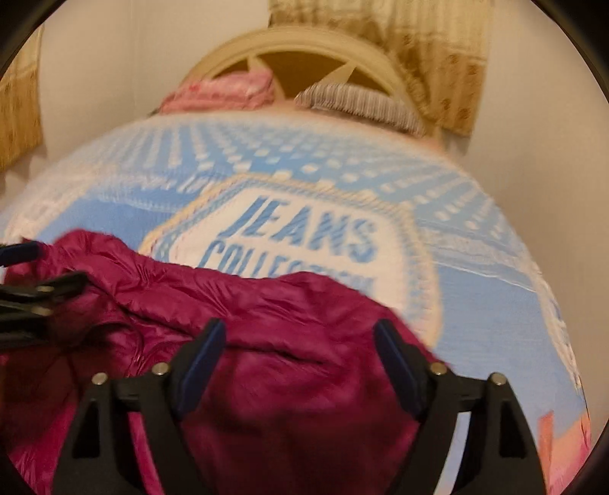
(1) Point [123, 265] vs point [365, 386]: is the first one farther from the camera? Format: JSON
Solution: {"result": true}
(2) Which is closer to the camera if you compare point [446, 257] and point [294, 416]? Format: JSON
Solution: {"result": "point [294, 416]"}
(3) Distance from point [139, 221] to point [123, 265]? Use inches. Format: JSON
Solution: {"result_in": 4}
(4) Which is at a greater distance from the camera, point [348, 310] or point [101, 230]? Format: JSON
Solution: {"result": "point [101, 230]"}
